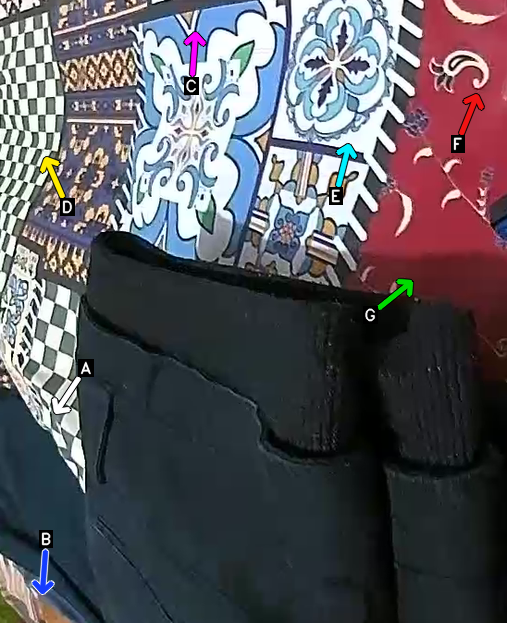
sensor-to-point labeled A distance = 36.8 centimetres
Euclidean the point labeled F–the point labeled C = 16.4 centimetres
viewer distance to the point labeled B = 58.6 centimetres
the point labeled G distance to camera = 16.2 centimetres
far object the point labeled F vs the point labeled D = the point labeled D
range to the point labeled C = 26.1 centimetres
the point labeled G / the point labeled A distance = 28.2 centimetres
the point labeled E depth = 19.0 centimetres
